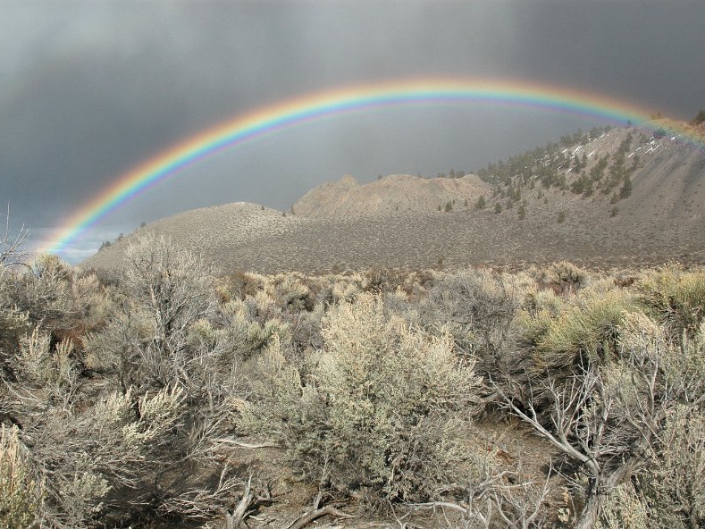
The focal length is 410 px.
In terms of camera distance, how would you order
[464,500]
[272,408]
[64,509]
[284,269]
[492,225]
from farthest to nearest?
[492,225], [284,269], [272,408], [464,500], [64,509]

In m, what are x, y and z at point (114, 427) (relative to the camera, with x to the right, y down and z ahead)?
(-2.02, 1.39, 3.31)

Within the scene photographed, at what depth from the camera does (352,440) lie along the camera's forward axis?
12.9 feet

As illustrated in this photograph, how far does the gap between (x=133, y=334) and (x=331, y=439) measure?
473 centimetres

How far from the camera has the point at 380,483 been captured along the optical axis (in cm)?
407

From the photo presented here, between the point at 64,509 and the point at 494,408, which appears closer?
the point at 64,509

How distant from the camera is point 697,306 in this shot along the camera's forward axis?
590 cm

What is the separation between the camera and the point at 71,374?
5574 mm

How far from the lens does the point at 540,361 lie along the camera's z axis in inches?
253

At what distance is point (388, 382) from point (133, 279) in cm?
517

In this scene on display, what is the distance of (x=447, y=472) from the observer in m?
3.89

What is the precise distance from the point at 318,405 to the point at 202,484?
193 cm

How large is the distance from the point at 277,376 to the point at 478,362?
396 cm

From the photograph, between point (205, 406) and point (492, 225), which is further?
point (492, 225)

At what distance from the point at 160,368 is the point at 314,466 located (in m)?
3.09

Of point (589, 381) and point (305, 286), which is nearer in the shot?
point (589, 381)

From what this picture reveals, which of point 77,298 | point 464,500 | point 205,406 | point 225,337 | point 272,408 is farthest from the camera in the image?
point 77,298

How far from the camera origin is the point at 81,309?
10.8 m

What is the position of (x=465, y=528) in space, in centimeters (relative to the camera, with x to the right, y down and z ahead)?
(75, 177, 278)

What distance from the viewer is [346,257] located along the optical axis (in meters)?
48.3

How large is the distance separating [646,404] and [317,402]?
2.94 metres

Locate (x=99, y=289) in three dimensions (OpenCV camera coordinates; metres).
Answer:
(-11.13, 1.09, 17.09)

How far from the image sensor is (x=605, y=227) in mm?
57154
